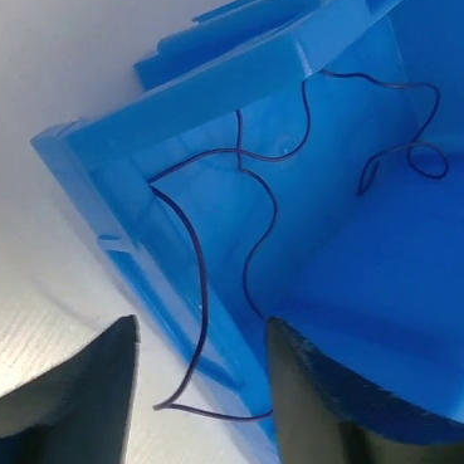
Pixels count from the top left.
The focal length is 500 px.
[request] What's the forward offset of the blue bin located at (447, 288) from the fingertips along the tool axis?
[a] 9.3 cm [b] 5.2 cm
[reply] b
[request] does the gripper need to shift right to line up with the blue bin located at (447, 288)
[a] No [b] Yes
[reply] b
